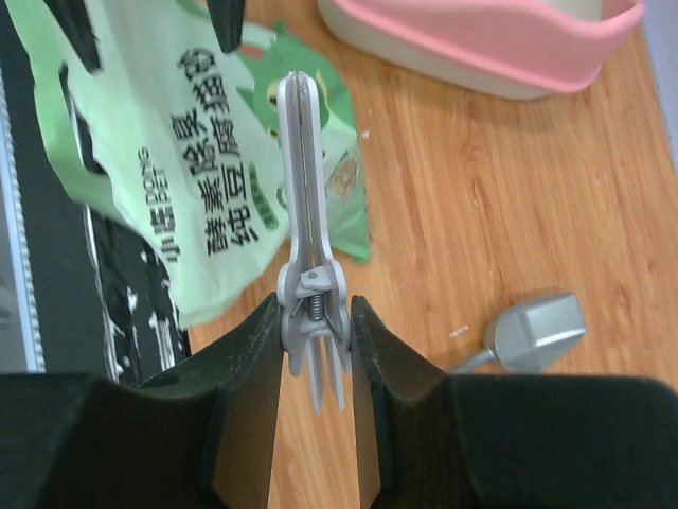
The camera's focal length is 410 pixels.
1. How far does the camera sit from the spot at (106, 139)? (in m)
0.242
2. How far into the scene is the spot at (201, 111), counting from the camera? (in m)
0.277
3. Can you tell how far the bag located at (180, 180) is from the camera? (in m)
0.250
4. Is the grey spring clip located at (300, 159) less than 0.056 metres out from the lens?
Nope
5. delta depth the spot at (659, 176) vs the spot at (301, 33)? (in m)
0.129
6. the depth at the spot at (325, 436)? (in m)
0.426
